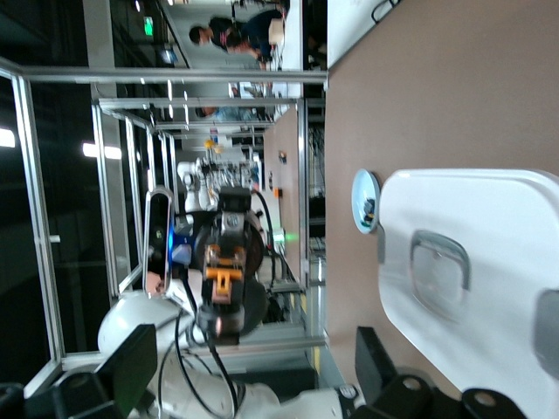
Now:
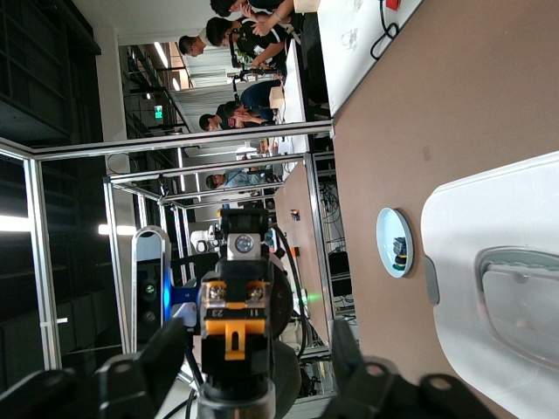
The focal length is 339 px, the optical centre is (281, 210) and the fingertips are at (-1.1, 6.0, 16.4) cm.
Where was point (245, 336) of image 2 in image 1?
[229, 280]
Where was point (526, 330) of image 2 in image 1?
[433, 292]
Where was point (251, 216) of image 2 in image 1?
[239, 200]
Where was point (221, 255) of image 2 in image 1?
[217, 225]
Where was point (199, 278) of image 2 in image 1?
[196, 230]
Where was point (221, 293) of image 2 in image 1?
[217, 254]
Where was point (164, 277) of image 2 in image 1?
[169, 226]
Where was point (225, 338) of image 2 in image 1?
[217, 280]
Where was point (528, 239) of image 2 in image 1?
[445, 228]
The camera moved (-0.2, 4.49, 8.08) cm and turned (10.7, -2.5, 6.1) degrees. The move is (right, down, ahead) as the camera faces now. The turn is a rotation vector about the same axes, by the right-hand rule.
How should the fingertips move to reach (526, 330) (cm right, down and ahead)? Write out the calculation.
Match in image 1: (433, 292)
Lens distortion: small
Corrected for the turn = (433, 292) rotated by (-10.7, 2.5, -6.1) degrees = (473, 346)
Parallax in x = 473 - 526 = -53 px
Pixels from centre = 473 - 281 = 192 px
Depth = (focal length * move right - pixels from centre * move ahead) / parallax = (339 * (-0.2) - 192 * 8.08) / (-53) = (-67.8 - 1551.36) / (-53) = -1619.16 / (-53) = 30.6 cm
Right of the camera ≈ 22.4 cm
Down from the camera ≈ 10.9 cm
Offset = (right, down, depth) - fingertips = (22.4, 10.9, 30.6) - (-1.1, 6.0, 16.4) = (23.5, 4.9, 14.2) cm
If I closed now, would that point be between the fingertips? no
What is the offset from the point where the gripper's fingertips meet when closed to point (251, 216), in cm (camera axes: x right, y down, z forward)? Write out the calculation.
Match in image 1: (239, 200)
Lens distortion: small
Corrected for the turn = (239, 200) rotated by (-10.7, 2.5, -6.1) degrees = (256, 267)
Parallax in y = 267 - 216 = 51 px
Pixels from centre = 267 - 210 = 57 px
Depth = (focal length * move down - pixels from centre * move ahead) / parallax = (339 * 4.49 - 57 * 8.08) / 51 = (1522.11 - 460.56) / 51 = 1061.55 / 51 = 20.8 cm
Right of the camera = (x - centre x) * depth / focal length = (251 - 281) * 20.8 / 339 = -1.8 cm
Down from the camera = (y - centre y) * depth / focal length = (216 - 210) * 20.8 / 339 = 0.4 cm
Offset = (right, down, depth) - fingertips = (-1.8, 0.4, 20.8) - (-1.1, 6.0, 16.4) = (-0.7, -5.6, 4.4) cm
If I closed now, would that point be between the fingertips? no
